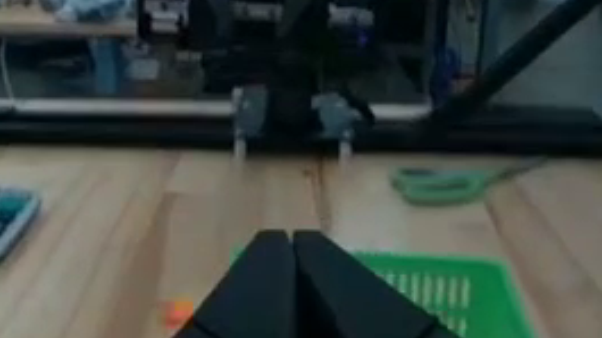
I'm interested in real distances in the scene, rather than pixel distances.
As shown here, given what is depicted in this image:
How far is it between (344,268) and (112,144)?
0.715 m

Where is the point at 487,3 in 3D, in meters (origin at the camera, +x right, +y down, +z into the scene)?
(0.588, -0.532, 2.399)

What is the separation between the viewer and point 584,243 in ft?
1.923

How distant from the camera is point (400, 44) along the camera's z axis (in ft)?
12.237

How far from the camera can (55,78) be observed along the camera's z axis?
365.1cm

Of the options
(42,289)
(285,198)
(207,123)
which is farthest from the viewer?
(207,123)

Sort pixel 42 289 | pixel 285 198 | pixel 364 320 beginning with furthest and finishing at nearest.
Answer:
pixel 285 198 → pixel 42 289 → pixel 364 320

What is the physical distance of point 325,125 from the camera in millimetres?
771

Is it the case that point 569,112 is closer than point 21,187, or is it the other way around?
point 21,187

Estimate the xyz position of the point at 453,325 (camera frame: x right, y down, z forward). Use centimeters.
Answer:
(8.5, 8.9, 43.3)

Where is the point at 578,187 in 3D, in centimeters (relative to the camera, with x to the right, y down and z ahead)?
(25.0, 1.6, 69.7)

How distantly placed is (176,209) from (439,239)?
0.217 metres

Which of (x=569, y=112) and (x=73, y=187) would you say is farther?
(x=569, y=112)

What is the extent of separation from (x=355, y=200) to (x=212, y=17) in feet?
0.711

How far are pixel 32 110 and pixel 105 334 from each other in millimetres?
492

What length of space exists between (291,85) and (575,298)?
0.361 m

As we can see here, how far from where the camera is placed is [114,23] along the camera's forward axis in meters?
1.920

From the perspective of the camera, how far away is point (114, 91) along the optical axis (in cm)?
253.9

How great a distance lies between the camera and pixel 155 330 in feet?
1.465

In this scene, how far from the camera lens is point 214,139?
77.3cm

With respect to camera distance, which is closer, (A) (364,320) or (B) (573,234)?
(A) (364,320)

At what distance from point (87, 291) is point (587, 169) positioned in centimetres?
50.0

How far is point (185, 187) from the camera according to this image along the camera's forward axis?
0.672 metres
